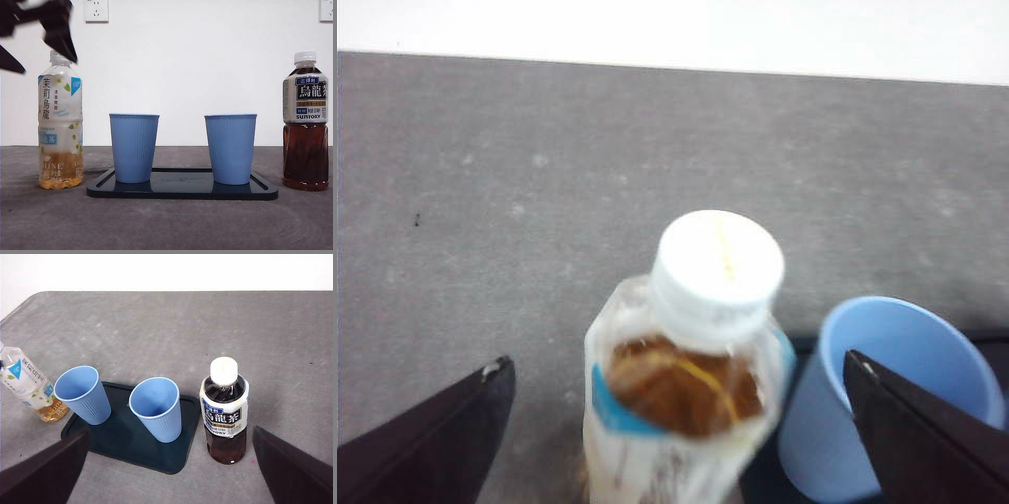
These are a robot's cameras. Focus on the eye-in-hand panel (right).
How much space is there between your fingertips and the white cap at (x=718, y=265)?
about 2.9 cm
